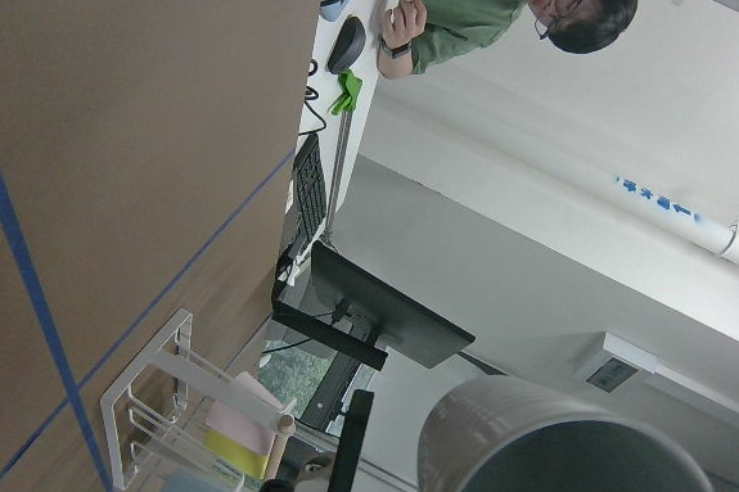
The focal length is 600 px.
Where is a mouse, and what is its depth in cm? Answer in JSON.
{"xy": [350, 43], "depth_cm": 106.2}
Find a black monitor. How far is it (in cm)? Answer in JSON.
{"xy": [387, 319], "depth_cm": 114.2}
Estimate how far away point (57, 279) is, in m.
0.414
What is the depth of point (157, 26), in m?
0.386
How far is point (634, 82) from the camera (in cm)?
250.0
